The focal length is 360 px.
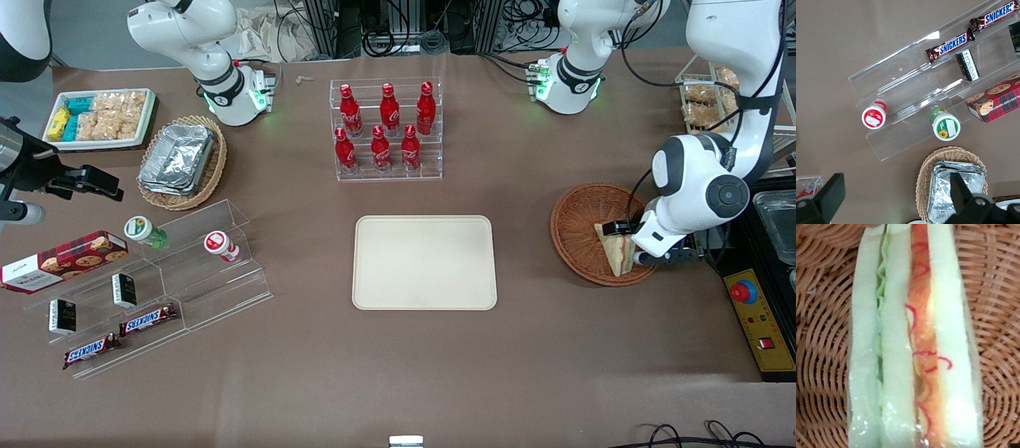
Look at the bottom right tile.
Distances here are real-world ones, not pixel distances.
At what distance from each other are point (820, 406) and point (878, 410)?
125mm

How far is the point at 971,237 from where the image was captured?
0.199 metres

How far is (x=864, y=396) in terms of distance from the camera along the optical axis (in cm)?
14.4

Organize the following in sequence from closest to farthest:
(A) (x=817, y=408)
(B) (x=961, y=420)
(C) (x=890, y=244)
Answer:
(B) (x=961, y=420), (C) (x=890, y=244), (A) (x=817, y=408)

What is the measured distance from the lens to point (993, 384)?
22.5cm

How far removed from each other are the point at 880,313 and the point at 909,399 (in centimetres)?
4.3

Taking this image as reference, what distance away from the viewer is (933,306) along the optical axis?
0.154m

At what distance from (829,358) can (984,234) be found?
0.123m

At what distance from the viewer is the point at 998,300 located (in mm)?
208

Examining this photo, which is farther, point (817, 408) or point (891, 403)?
point (817, 408)

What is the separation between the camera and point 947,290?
157mm

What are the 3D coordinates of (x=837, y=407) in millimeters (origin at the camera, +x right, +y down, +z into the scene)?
(-47, 49, 253)

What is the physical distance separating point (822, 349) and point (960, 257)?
10.4 cm

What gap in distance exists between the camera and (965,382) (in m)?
0.141

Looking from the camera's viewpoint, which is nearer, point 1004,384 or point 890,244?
point 890,244

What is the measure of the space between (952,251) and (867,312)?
0.049 metres

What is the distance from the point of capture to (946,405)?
13.5 cm

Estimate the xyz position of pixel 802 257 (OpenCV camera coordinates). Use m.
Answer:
(-0.055, -0.041, 0.198)

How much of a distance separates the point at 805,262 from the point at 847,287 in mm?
29

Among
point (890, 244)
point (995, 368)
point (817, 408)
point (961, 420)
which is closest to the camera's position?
point (961, 420)

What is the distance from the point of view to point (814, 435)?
267mm

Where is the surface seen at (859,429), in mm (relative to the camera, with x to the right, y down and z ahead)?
(-18, 35, 139)

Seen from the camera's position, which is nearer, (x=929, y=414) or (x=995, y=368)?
(x=929, y=414)
